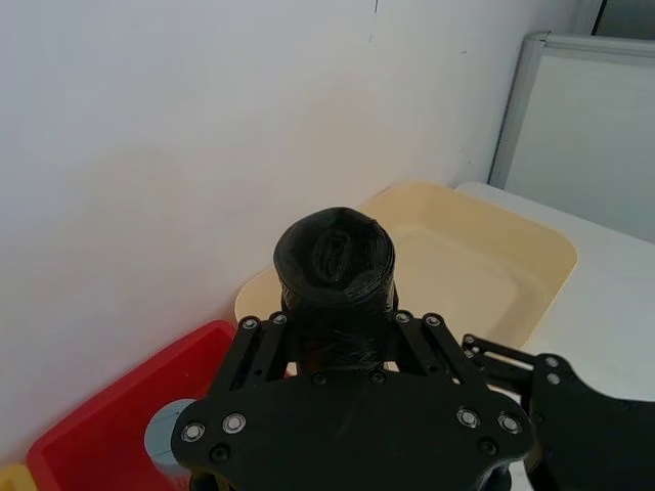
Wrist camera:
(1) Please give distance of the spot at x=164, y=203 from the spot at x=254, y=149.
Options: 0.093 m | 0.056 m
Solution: 0.093 m
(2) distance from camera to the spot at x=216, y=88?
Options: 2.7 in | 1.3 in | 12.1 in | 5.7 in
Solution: 12.1 in
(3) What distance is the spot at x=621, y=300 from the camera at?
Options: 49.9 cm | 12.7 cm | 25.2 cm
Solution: 49.9 cm
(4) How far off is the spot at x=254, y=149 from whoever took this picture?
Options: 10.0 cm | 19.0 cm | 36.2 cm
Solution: 36.2 cm
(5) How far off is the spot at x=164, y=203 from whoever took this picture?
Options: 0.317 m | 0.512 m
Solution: 0.317 m
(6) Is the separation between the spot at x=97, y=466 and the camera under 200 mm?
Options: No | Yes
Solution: No
